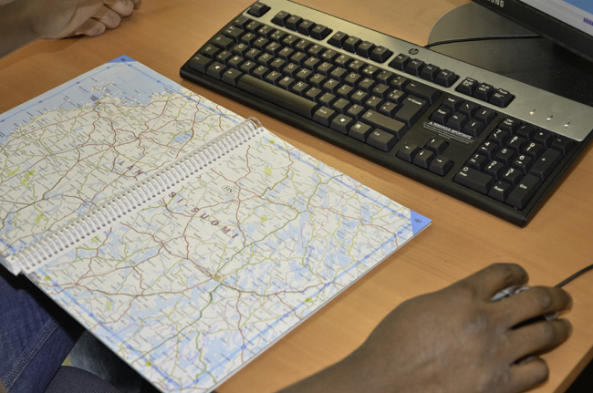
Which one is closer up, the surface at (160, 311) or the surface at (521, 41)?
Answer:
The surface at (160, 311).
Measure the keyboard brand label near (448, 132) to the keyboard key near (277, 96), straight line. Report lengths in centimeters.
Answer:
21.5 cm.
How far does the keyboard brand label near (448, 132) lie from the point of view of this shot? Report lengths in centimeters.
Answer:
114.1 cm.
What is the distance between the camera and the keyboard key near (277, 96)? Report lengths in centimeters.
Answer:
122.5 cm.
Determine the distance from the surface at (19, 155) to the surface at (521, 41). Report lengths in centimeters.
Answer:
63.0 cm.
What's the 3D distance the surface at (408, 188) to the surface at (160, 311)? Report lengths in centimeters.
Answer:
30.8 cm.
